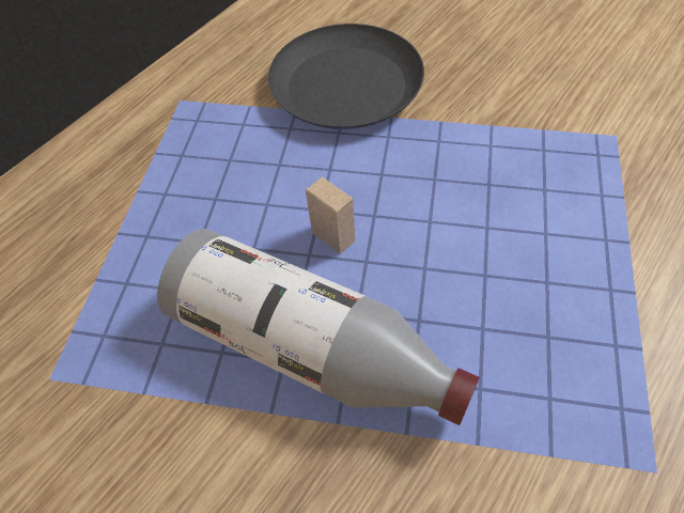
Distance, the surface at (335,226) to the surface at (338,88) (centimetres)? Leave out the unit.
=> 18.2
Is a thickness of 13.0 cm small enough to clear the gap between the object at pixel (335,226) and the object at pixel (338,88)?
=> No.
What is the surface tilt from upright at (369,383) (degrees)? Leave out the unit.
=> 34
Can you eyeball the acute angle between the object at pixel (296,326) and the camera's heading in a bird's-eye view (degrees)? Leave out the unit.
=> 58
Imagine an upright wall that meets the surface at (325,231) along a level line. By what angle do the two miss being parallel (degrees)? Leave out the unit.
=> 0
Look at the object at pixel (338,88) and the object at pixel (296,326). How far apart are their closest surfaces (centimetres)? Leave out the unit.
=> 14.1
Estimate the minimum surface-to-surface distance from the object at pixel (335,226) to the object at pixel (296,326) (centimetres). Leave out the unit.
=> 4.3
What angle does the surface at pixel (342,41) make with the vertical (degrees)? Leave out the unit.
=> 53
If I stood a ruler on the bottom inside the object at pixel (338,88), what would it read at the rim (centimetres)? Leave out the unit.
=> 1.5
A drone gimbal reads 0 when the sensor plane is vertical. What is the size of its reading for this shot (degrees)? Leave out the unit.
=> 56
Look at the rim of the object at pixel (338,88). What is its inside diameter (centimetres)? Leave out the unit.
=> 13.7
